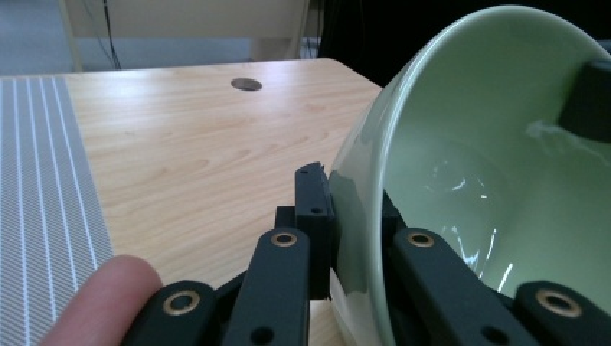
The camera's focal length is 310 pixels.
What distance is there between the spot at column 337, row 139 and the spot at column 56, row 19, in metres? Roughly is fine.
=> Approximately 2.77 m.
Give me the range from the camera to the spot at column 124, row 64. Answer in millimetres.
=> Roughly 1880 mm.
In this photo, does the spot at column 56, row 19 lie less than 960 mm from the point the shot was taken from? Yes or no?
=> no
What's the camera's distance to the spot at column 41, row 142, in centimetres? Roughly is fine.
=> Looks like 30 cm.
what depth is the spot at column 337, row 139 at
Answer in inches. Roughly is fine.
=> Maybe 17 in.
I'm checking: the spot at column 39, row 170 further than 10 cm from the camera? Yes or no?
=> yes
